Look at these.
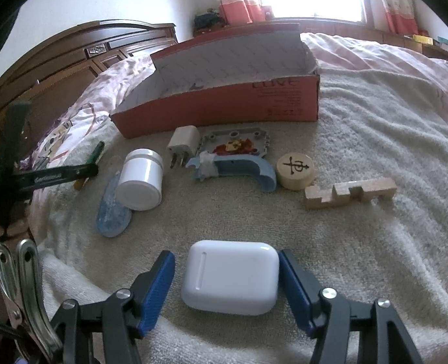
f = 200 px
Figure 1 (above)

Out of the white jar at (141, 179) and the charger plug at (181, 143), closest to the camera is the white jar.
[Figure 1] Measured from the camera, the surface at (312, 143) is 170 millimetres away.
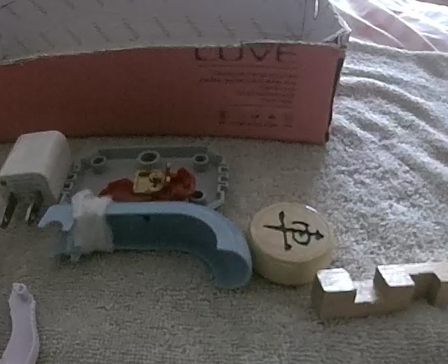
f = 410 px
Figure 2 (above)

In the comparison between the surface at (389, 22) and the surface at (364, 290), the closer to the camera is the surface at (364, 290).
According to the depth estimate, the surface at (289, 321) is 120 millimetres from the camera.
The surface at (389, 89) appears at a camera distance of 266 millimetres.
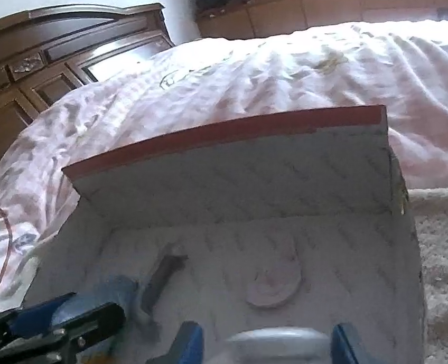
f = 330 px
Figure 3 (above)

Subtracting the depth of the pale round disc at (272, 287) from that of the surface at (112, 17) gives 1310 millimetres.
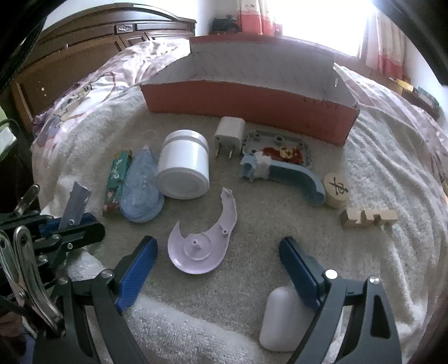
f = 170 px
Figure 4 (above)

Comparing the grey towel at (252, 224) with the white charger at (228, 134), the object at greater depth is the white charger.
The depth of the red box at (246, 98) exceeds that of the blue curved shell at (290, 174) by 30 millimetres.
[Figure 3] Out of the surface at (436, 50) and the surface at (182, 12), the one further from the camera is the surface at (182, 12).
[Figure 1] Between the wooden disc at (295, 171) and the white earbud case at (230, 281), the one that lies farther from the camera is the wooden disc.
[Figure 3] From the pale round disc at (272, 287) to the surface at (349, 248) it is 57 millimetres.
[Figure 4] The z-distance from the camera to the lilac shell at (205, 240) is 118 millimetres.
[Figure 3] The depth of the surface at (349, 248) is 198 millimetres.
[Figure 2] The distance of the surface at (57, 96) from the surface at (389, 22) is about 385 millimetres.
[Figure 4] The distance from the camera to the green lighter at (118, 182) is 145 millimetres.
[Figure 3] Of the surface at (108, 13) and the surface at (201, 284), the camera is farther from the surface at (108, 13).
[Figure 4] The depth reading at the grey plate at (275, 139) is 159 millimetres.
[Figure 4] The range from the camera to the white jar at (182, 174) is 113 millimetres.
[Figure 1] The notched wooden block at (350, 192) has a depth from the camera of 121 millimetres.
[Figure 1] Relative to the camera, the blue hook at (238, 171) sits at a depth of 164 millimetres.
